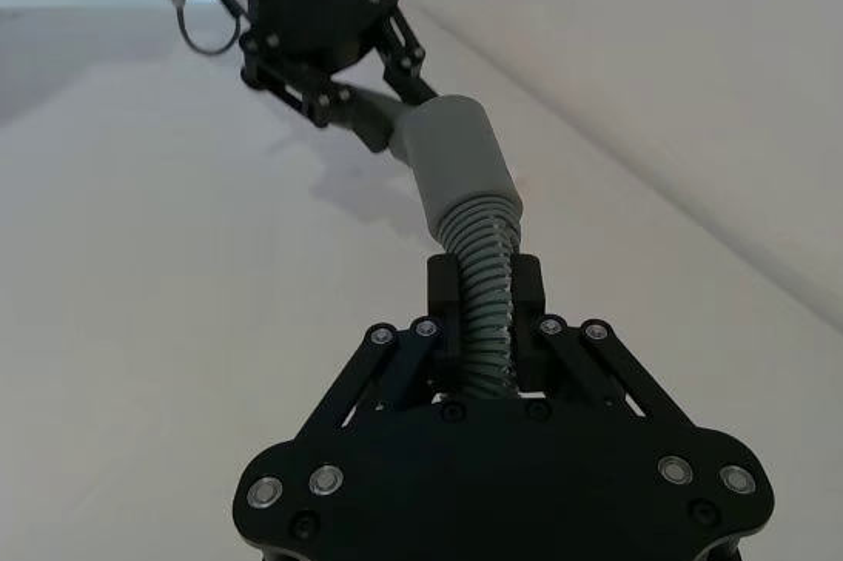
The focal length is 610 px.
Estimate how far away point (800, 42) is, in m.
0.387
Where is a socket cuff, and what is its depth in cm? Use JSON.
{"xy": [456, 162], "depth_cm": 18.1}
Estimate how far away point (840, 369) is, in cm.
34.2
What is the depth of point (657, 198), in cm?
46.2
